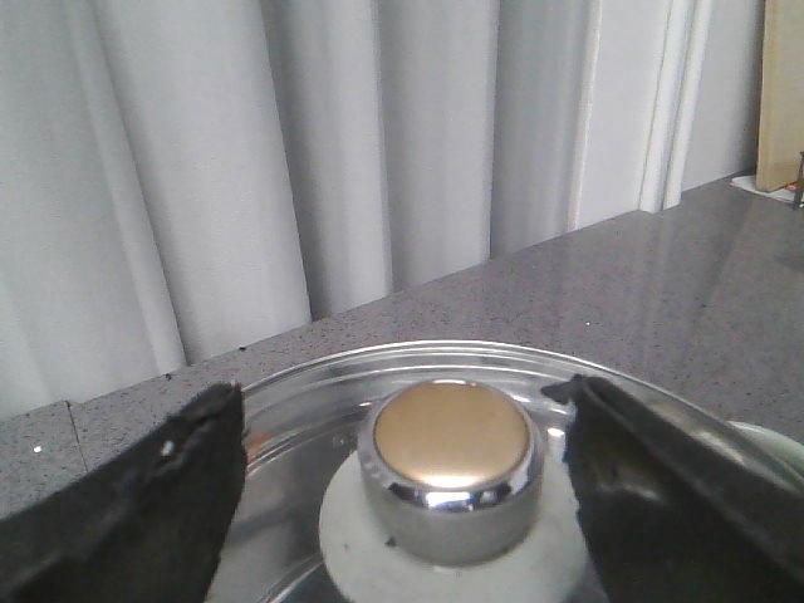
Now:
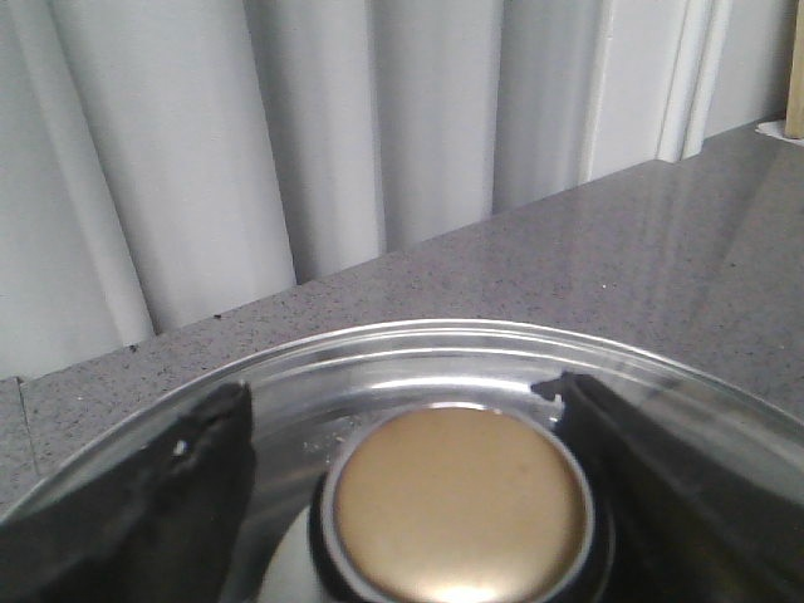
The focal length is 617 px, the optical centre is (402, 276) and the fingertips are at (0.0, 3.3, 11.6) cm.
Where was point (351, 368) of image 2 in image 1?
[362, 382]
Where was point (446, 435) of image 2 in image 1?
[442, 397]
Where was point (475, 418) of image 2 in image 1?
[461, 387]
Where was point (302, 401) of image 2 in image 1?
[318, 410]
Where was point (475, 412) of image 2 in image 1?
[460, 385]
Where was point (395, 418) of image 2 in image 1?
[408, 390]
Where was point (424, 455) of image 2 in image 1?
[426, 407]
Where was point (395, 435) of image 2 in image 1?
[408, 399]
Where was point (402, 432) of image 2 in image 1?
[414, 397]
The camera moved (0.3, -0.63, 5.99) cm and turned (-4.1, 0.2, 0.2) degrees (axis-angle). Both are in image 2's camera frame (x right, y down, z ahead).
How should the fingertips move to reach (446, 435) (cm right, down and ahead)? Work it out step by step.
Match in image 1: (442, 397)
Lens distortion: small
Without the rotation = (442, 397) rotated by (4.1, -0.2, -0.2) degrees = (440, 352)
Disparity in y = 352 - 435 = -83 px
Pixels from centre = 352 - 276 = 76 px
Depth = (focal length · move down - pixels from centre · move ahead) / disparity = (617 · (-0.63) - 76 · 5.99) / (-83) = (-388.71 - 455.24) / (-83) = -843.95 / (-83) = 10.2 cm
Right of the camera = (x - centre x) · depth / focal length = (446 - 402) · 10.2 / 617 = 0.7 cm
Down from the camera = (y - centre y) · depth / focal length = (435 - 276) · 10.2 / 617 = 2.6 cm
From the fingertips = (right, down, depth) - fingertips = (0.7, 2.6, 10.2) - (0.0, 3.3, 11.6) = (0.7, -0.7, -1.4) cm
Between the fingers? maybe
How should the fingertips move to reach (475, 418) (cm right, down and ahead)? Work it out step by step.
Match in image 1: (461, 387)
Lens distortion: small
Without the rotation = (461, 387) rotated by (4.1, -0.2, -0.2) degrees = (459, 342)
Disparity in y = 342 - 418 = -76 px
Pixels from centre = 342 - 276 = 66 px
Depth = (focal length · move down - pixels from centre · move ahead) / disparity = (617 · (-0.63) - 66 · 5.99) / (-76) = (-388.71 - 395.34) / (-76) = -784.05 / (-76) = 10.3 cm
Right of the camera = (x - centre x) · depth / focal length = (475 - 402) · 10.3 / 617 = 1.2 cm
Down from the camera = (y - centre y) · depth / focal length = (418 - 276) · 10.3 / 617 = 2.4 cm
From the fingertips = (right, down, depth) - fingertips = (1.2, 2.4, 10.3) - (0.0, 3.3, 11.6) = (1.2, -0.9, -1.3) cm
Between the fingers? maybe
